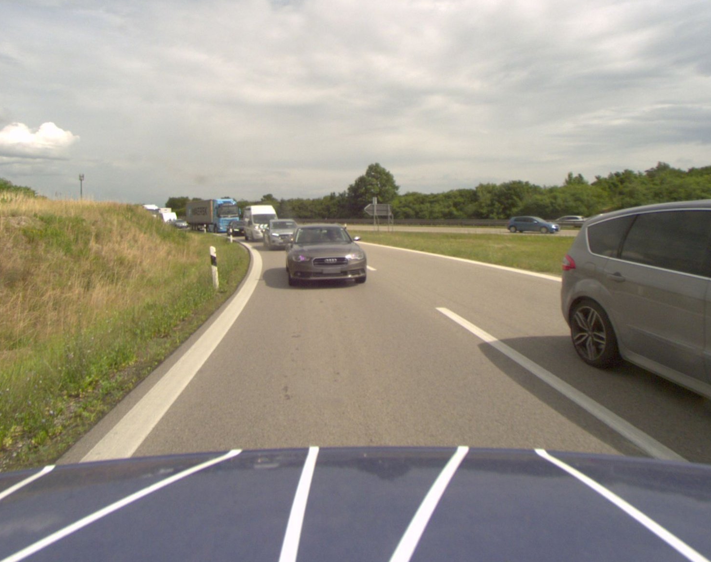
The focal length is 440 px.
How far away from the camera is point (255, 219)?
105 ft

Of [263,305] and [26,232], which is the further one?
[26,232]

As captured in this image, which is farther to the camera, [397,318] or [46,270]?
[46,270]

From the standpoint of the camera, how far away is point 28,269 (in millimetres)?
9429

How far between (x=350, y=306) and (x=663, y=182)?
68421mm

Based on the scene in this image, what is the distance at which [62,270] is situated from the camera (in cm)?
1070

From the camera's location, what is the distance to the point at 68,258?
37.7 feet

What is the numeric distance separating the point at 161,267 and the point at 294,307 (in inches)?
421

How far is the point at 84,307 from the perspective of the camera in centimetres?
949

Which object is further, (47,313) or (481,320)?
(47,313)

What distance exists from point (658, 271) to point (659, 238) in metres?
0.50

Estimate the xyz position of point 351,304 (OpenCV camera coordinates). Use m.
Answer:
(-0.13, 0.43, 8.78)

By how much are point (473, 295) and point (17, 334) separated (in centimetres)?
860

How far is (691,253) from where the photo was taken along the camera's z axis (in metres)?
3.71

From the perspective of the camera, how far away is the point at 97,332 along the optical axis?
7.68 metres

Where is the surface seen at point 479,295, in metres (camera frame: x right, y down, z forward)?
(2.54, 0.26, 9.68)

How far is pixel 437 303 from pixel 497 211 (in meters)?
65.9

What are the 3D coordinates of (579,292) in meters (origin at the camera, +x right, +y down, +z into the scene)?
(2.24, 0.09, 4.77)

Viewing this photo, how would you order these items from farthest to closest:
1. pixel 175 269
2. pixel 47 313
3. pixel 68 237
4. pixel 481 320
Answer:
pixel 175 269 > pixel 68 237 > pixel 47 313 > pixel 481 320

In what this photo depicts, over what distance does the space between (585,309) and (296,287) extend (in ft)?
22.1

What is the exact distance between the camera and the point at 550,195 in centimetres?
6667

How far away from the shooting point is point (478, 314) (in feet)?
26.0

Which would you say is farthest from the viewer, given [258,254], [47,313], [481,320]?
[258,254]
